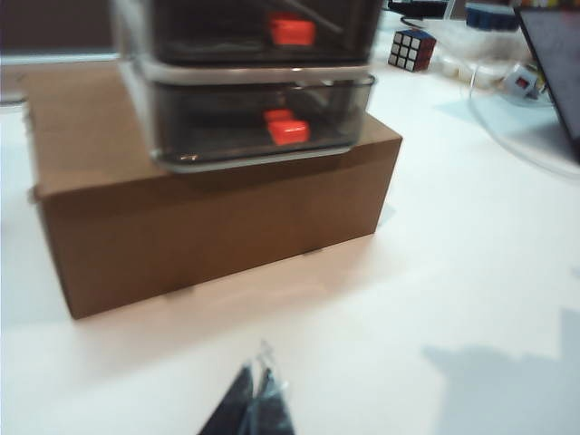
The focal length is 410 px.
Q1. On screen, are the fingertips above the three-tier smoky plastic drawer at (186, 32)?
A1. No

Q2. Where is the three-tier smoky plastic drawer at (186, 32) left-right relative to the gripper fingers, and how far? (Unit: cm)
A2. 4.5 centimeters left

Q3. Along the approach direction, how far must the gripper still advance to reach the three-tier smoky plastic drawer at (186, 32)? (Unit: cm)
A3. Approximately 14.9 centimeters

